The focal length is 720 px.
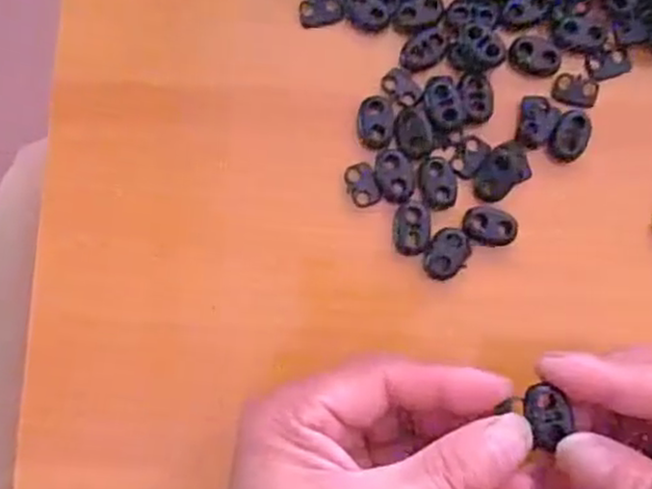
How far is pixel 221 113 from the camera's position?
0.322 meters

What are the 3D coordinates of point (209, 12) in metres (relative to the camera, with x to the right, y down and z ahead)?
(-0.052, -0.103, 0.313)

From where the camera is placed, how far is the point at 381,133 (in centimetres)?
30.0

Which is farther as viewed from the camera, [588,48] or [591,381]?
[588,48]

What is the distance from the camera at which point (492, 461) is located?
0.231 meters

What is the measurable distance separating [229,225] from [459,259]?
4.25 inches

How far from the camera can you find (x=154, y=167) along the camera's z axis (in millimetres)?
319

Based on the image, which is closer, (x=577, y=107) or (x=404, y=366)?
(x=404, y=366)

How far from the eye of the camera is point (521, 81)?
0.302 metres

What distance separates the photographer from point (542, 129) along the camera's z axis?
11.71 inches

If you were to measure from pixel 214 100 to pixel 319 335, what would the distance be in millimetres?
121

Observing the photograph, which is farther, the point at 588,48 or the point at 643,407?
the point at 588,48

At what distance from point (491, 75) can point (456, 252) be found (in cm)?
7.7

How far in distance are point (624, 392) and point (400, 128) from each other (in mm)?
132

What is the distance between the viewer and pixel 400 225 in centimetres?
29.8

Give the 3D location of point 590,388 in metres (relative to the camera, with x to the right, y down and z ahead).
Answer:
(0.086, 0.047, 0.238)

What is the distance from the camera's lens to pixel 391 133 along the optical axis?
29.9 cm

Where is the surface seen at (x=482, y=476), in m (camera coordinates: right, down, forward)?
(0.049, 0.072, 0.229)

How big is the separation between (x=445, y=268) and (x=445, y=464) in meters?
0.088

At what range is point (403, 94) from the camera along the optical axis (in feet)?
0.985

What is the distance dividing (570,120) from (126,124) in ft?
0.625
